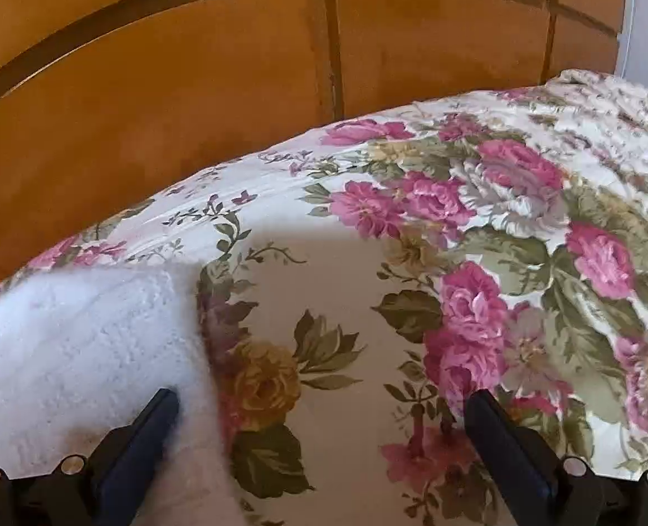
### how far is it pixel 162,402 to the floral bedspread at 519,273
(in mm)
Roughly 152 mm in a straight line.

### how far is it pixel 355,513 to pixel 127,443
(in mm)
Roughly 68 mm in a straight line.

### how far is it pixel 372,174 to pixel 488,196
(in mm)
Roughly 66 mm in a straight line.

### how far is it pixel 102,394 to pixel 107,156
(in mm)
Roughly 238 mm in a straight line.

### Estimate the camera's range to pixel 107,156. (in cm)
Looks like 25.6 cm.

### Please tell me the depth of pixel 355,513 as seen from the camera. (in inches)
About 3.1 in.

